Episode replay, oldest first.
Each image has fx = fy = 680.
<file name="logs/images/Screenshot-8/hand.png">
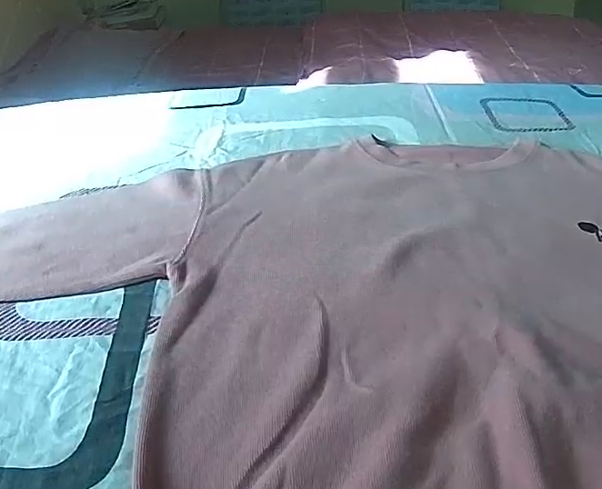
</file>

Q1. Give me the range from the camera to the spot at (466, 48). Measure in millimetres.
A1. Approx. 1859 mm

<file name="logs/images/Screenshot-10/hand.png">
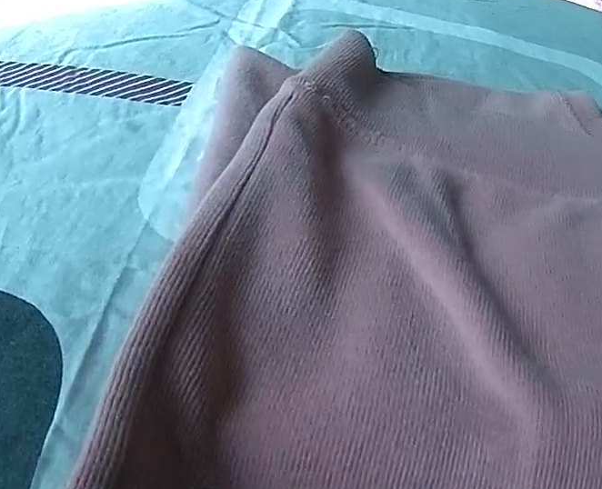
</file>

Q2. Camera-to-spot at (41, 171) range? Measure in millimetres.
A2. Approx. 262 mm

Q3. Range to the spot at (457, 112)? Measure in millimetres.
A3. Approx. 324 mm

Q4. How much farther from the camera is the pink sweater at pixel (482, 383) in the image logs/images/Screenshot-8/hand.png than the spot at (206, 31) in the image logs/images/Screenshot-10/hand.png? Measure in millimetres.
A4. 59 mm

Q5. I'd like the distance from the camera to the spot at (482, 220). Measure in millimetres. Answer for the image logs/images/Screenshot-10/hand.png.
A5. Approx. 262 mm

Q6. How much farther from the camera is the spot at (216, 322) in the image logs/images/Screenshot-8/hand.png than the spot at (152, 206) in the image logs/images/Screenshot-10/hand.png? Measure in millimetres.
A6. 255 mm

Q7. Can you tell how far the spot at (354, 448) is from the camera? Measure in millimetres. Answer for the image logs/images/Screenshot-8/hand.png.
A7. Approx. 391 mm

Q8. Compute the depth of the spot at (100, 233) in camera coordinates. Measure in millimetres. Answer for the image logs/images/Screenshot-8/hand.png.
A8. Approx. 634 mm

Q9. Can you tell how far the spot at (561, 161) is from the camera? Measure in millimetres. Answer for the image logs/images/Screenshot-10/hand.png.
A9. Approx. 305 mm

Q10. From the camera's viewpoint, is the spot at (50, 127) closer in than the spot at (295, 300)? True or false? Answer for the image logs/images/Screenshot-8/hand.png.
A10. False

